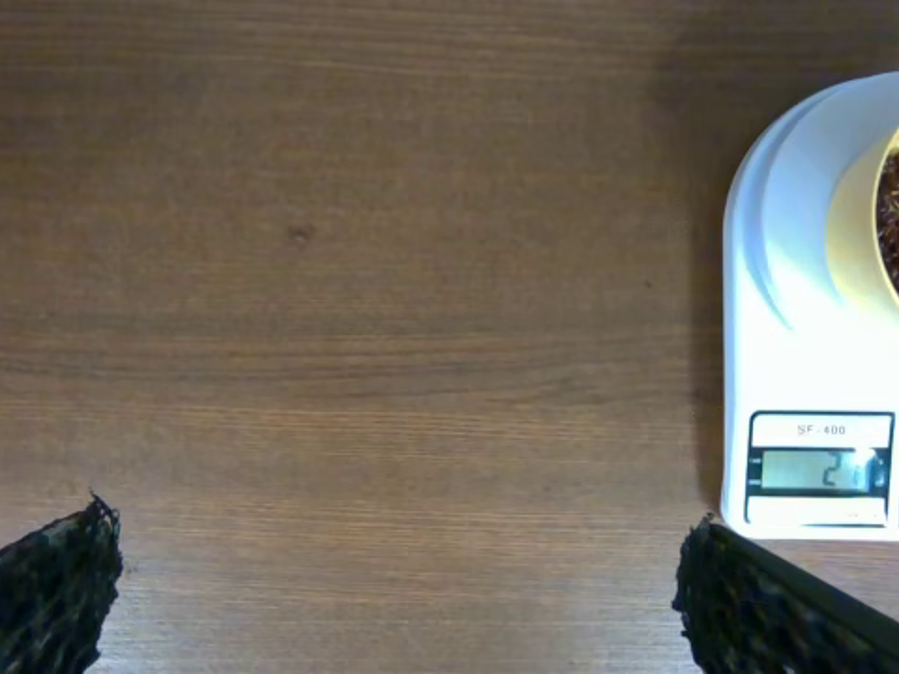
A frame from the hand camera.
Q: The white scale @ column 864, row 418: still ahead of the fingertips after they advance 9cm in the direction they face? Answer in JSON.
A: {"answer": true}
Q: gripper has to go left to reach the white scale? Answer in JSON.
A: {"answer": false}
